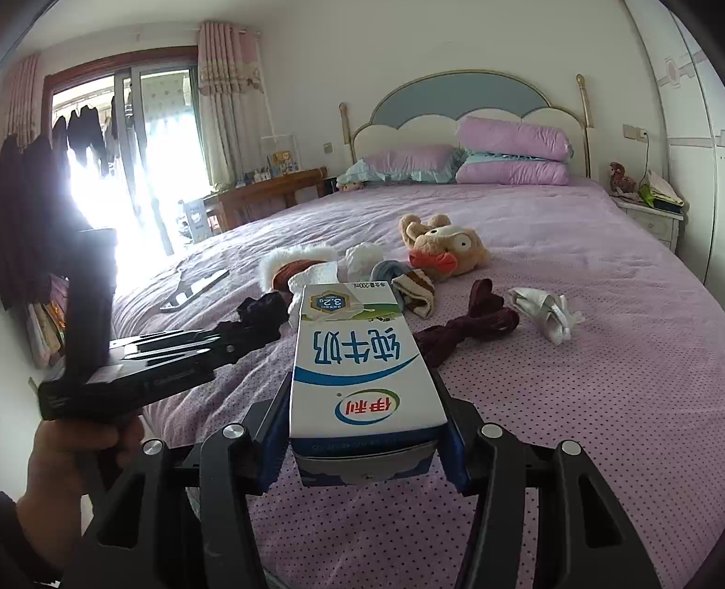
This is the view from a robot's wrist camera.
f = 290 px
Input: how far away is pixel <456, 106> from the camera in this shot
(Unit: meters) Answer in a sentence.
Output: Relative to the camera, pixel <456, 106> sits at a depth of 1.50 m.
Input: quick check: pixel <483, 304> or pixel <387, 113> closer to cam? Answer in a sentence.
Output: Between pixel <483, 304> and pixel <387, 113>, the one closer to the camera is pixel <483, 304>.
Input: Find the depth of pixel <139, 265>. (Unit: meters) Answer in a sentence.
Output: Seen from the camera, pixel <139, 265> lies at a depth of 1.74 m.
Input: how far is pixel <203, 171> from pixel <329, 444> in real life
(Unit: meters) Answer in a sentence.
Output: The actual distance between pixel <329, 444> and pixel <203, 171> is close to 2.62 m.
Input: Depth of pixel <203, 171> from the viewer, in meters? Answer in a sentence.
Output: From the viewpoint of this photo, pixel <203, 171> is 2.03 m away.
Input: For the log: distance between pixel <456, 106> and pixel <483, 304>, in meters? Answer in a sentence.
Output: The distance separating pixel <456, 106> and pixel <483, 304> is roughly 1.87 m.
